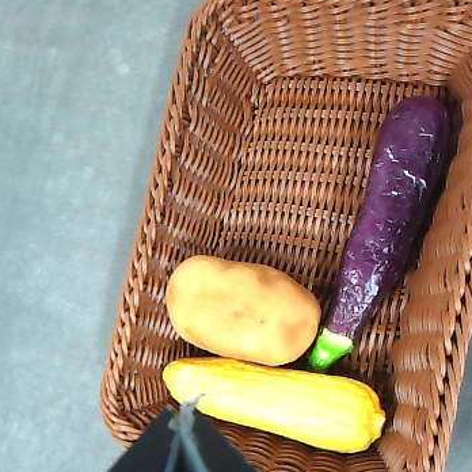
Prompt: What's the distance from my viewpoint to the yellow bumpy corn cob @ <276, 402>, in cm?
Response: 34.5 cm

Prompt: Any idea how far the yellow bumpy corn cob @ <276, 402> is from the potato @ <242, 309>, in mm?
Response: 56 mm

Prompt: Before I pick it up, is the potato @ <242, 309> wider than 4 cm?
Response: Yep

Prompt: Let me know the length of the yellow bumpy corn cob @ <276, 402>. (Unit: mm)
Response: 130 mm

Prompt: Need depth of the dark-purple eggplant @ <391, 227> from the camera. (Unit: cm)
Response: 34.0 cm

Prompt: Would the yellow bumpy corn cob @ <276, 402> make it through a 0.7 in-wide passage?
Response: Nope

